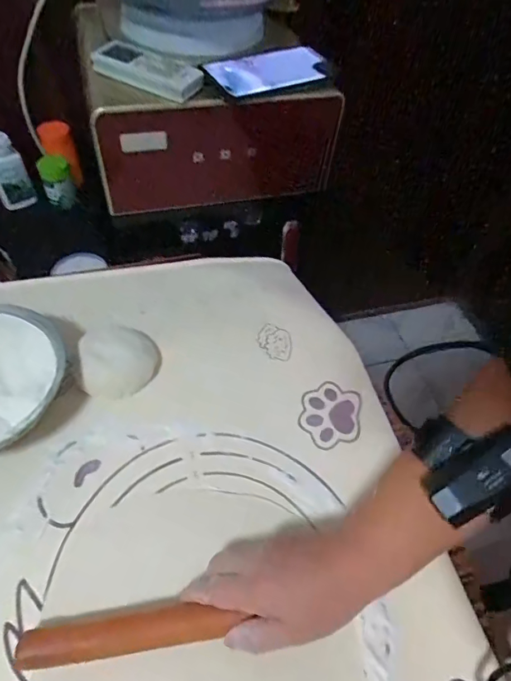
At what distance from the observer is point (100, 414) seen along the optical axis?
0.460 m

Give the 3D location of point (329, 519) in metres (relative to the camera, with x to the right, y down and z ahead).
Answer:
(0.069, 0.167, 0.413)

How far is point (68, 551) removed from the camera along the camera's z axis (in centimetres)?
38.9

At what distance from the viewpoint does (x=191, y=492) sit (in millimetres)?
425

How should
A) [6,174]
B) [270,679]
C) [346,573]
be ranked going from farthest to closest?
[6,174] → [270,679] → [346,573]

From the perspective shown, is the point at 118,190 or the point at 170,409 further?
the point at 118,190

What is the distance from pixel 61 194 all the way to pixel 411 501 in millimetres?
690

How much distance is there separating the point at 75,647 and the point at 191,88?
0.511 metres

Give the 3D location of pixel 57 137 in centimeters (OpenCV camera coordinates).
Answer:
(-32.7, -33.6, 73.3)

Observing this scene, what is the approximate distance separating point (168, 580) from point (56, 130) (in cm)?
69.9

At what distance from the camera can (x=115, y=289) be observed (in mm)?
549

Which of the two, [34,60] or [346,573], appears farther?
[34,60]

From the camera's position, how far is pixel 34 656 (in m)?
0.323

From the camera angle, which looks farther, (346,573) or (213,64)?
(213,64)

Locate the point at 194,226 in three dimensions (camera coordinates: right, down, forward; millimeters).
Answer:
(-85, -159, 620)

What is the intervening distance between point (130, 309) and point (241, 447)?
22.3 centimetres

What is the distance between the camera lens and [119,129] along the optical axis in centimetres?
47.9

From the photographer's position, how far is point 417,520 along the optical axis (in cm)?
31.3

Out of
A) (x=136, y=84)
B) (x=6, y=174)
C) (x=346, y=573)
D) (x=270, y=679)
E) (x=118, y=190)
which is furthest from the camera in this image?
(x=6, y=174)

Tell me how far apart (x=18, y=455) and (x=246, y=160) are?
1.375ft

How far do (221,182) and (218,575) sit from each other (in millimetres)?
455

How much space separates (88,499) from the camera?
414mm

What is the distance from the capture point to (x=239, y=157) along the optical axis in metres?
0.548
